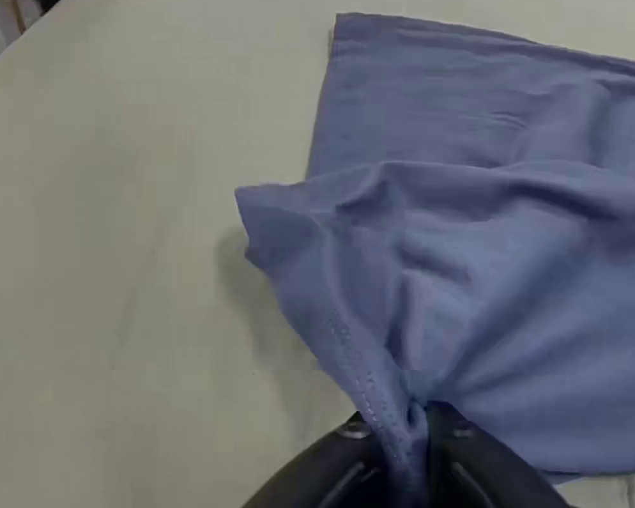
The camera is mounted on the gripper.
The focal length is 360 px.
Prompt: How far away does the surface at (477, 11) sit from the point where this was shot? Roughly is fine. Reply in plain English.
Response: Seen from the camera, the surface at (477, 11) lies at a depth of 301 mm.

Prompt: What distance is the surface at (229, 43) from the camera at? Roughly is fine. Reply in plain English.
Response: The camera's distance to the surface at (229, 43) comes out to 289 mm.

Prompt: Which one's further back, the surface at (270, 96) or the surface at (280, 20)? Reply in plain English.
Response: Of the two, the surface at (270, 96) and the surface at (280, 20), the farther is the surface at (280, 20).

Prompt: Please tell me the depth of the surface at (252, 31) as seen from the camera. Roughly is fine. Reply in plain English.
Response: The camera depth at the surface at (252, 31) is 297 mm.

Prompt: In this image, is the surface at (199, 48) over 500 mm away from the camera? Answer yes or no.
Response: No

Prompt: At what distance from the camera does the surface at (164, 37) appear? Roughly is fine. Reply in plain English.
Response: The distance between the lens and the surface at (164, 37) is 325 mm.

